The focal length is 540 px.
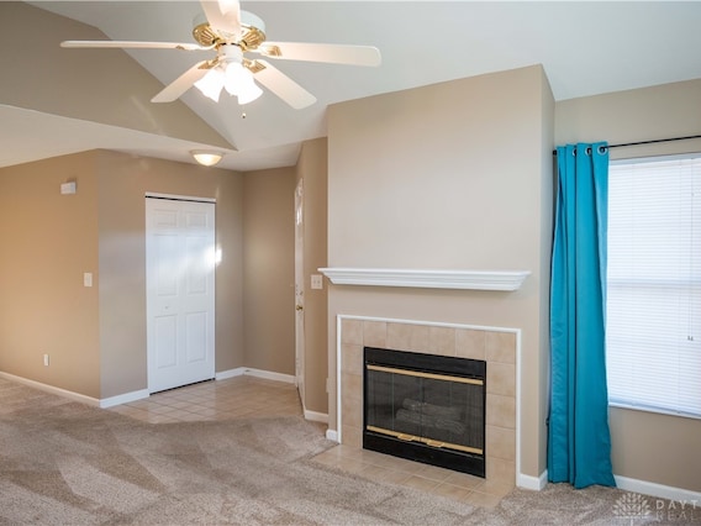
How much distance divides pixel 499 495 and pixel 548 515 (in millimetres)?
304

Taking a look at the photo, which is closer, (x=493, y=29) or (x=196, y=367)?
(x=493, y=29)

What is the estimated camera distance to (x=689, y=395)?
305 centimetres

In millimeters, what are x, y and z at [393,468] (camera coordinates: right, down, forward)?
(274, 1323, 3486)

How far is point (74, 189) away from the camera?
505cm

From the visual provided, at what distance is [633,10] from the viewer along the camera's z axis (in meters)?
2.69

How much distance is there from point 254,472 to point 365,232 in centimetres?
173

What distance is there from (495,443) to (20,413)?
3.99 meters

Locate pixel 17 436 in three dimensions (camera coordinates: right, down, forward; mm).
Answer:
(-2501, 1304, 4097)

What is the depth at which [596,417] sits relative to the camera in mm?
3221

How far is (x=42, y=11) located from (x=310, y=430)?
11.3 feet

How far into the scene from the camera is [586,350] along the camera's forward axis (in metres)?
3.22

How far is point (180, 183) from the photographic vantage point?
18.2 ft

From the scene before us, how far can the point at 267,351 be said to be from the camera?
6067mm

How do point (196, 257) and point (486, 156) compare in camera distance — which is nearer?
point (486, 156)

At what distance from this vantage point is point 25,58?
3439mm

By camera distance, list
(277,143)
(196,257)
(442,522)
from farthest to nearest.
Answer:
(196,257), (277,143), (442,522)

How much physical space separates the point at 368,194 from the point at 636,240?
1.71 metres

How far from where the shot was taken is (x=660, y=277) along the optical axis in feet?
10.3

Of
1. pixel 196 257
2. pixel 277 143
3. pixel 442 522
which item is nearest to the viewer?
pixel 442 522

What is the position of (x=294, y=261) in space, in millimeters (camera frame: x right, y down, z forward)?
(-600, -20, 5803)

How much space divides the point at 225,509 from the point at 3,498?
1.29 meters
